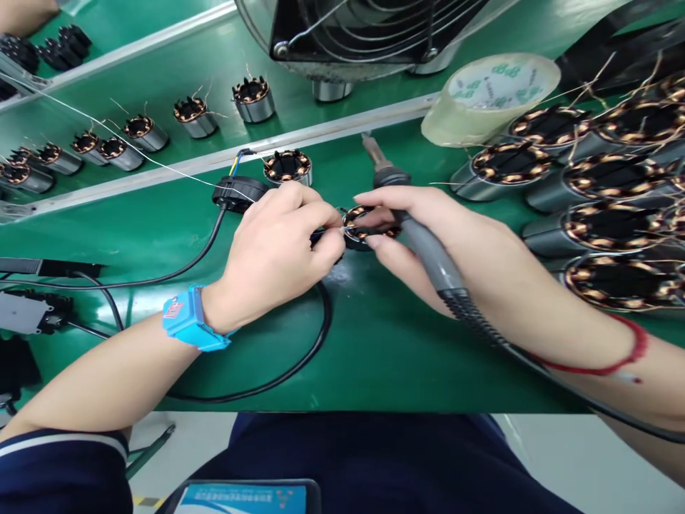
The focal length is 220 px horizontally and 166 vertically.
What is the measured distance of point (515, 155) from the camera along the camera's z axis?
26.1cm

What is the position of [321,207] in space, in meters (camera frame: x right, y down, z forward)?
(-0.014, -0.044, 0.153)

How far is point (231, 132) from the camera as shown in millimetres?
308

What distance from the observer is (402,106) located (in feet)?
1.06

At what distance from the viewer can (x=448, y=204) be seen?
14.5 cm

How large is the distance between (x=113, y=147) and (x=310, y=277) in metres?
0.42

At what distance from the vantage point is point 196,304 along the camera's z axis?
0.427 feet

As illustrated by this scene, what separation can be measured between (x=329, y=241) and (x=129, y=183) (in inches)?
14.49

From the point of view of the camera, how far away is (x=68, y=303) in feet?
0.66

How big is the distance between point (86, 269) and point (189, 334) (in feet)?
0.95

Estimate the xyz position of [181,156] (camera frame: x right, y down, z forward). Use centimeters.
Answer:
(-26.1, -22.8, 30.4)

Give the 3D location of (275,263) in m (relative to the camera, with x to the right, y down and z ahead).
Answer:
(-0.039, 0.005, 0.131)

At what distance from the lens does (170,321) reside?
11.8 centimetres

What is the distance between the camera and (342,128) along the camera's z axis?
0.983 ft

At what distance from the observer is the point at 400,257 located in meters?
0.17
